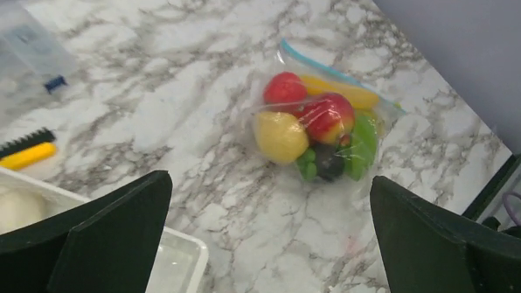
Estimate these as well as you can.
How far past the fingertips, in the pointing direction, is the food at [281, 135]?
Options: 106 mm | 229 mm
229 mm
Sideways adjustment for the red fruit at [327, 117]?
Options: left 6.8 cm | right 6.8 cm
right 6.8 cm
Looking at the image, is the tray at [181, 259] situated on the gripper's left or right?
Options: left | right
left
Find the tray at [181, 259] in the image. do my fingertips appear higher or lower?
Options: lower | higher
higher
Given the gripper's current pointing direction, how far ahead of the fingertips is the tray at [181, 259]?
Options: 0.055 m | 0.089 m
0.089 m
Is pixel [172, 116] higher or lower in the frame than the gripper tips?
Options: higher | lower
higher
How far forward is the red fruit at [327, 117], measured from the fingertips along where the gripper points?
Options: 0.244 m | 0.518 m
0.244 m
